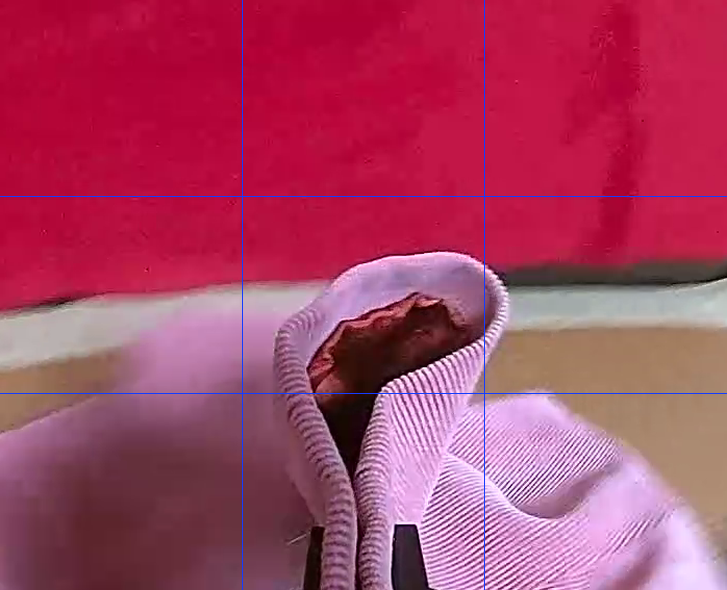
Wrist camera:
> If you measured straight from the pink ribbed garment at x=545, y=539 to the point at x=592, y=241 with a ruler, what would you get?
About 30.9 cm
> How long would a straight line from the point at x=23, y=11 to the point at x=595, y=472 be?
About 40.5 cm
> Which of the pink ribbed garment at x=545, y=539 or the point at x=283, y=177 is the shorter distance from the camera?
The pink ribbed garment at x=545, y=539
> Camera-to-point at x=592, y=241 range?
About 49.1 cm
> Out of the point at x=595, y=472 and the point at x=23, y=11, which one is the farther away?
The point at x=23, y=11
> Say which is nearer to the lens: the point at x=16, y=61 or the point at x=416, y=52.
The point at x=16, y=61
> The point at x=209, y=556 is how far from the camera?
About 24.6 cm
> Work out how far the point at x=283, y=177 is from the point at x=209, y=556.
About 24.6 cm
